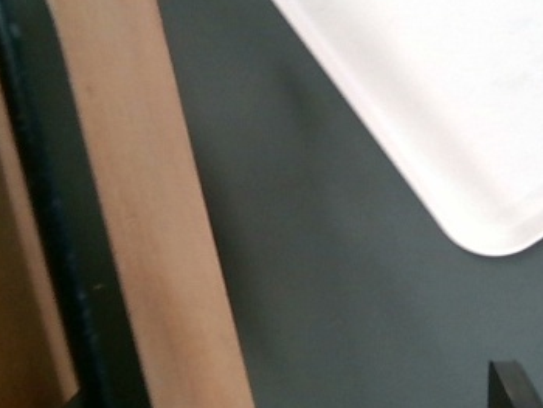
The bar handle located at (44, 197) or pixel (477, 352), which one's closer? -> bar handle located at (44, 197)
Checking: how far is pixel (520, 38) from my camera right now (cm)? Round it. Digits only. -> 31
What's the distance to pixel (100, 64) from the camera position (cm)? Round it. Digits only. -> 18
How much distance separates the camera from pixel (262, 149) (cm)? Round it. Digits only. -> 39
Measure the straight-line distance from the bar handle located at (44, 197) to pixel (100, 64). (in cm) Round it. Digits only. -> 8
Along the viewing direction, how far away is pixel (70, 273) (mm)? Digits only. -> 117
